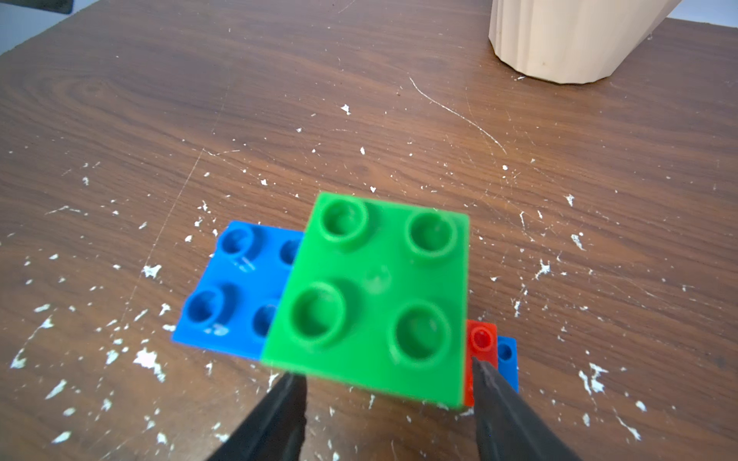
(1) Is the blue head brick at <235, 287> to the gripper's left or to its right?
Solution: left
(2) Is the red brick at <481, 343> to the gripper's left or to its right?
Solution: right
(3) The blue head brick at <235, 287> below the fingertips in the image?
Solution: no
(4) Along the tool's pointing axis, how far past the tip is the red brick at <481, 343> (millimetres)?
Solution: 18 millimetres
